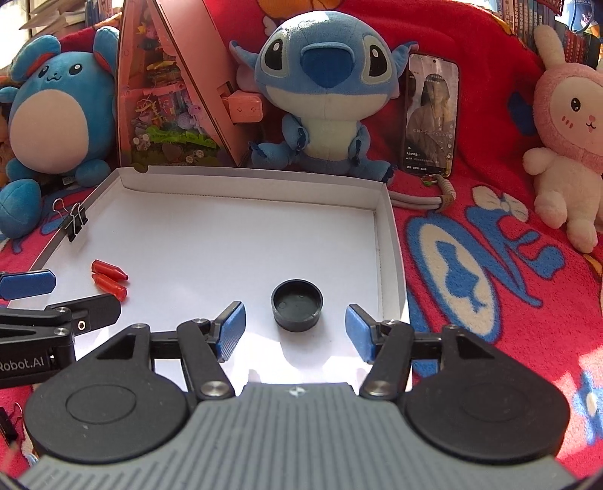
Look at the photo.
In a mirror-image copy of this picture, where would the black cap at [296, 298] be relative to the phone: right or left? Answer: right
In a NumPy image array indexed as img[row, col] with row 0 at the top, is the row index of the black cap at [296, 298] larger than that of the phone? Answer: yes
If paint floods the photo upward from the bottom, does the phone stay clear of it longer than the black cap at [296, 298]? Answer: yes
Suppose scene points in front of the lens get negative z values. Which object's z is the minimum of the two, the phone or the black cap at [296, 298]? Answer: the phone
If I push the phone from its left side, will it move away from the centre or toward the centre of the photo? Answer: away from the centre
If the arm reached for the image centre instead of the shallow white cardboard tray at [199, 240], which way would it be off from the shallow white cardboard tray at [199, 240], left or right? Answer: right
